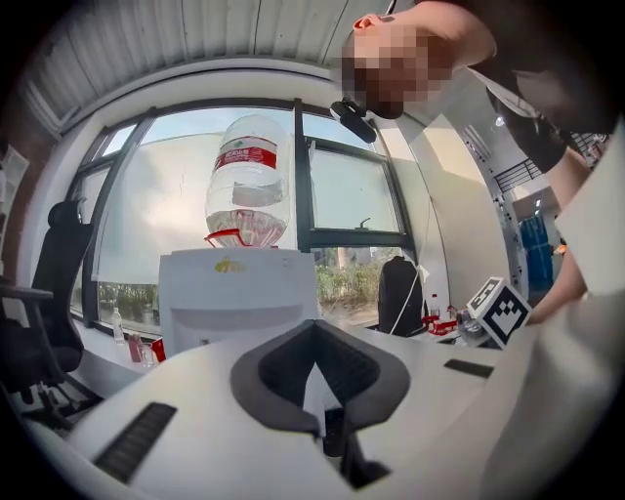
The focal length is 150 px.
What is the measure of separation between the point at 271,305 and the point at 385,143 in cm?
182.0

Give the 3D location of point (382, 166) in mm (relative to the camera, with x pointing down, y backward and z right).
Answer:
(-819, -1260, 693)

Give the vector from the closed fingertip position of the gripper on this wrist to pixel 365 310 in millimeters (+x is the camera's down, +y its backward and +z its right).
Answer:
(397, -897, 389)

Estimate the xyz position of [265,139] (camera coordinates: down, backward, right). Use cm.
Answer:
(-31.1, -34.8, -13.2)

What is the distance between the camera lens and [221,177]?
31.2cm

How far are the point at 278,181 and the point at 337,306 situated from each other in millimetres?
855

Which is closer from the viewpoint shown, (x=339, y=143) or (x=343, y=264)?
(x=343, y=264)

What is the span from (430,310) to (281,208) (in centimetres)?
107.1

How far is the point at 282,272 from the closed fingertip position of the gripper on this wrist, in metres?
0.157

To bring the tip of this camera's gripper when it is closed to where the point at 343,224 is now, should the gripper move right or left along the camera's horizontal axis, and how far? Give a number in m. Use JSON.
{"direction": "right", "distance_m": 0.210}

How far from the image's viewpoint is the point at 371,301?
1.033 metres

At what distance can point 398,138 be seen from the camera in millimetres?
1095

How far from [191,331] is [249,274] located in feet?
0.530

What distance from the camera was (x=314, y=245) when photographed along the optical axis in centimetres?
90.6

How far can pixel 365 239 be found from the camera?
3.333 feet

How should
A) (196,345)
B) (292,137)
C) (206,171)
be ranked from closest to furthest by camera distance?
1. (196,345)
2. (206,171)
3. (292,137)

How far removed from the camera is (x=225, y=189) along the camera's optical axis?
30.5 centimetres

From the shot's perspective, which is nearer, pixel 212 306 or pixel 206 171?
pixel 212 306

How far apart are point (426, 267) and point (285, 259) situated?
46.28 inches

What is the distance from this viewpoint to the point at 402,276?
84.9 cm

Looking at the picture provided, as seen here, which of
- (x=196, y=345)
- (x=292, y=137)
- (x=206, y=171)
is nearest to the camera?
(x=196, y=345)

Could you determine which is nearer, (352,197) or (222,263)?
(222,263)

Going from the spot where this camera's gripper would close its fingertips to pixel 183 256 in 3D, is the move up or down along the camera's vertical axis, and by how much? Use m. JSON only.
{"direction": "up", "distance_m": 0.041}

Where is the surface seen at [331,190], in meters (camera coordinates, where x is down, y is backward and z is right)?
(-0.432, -1.038, 0.144)

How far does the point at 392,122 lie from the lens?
3.686 ft

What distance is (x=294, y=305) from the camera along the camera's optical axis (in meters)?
0.249

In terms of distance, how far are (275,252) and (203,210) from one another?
87.4 cm
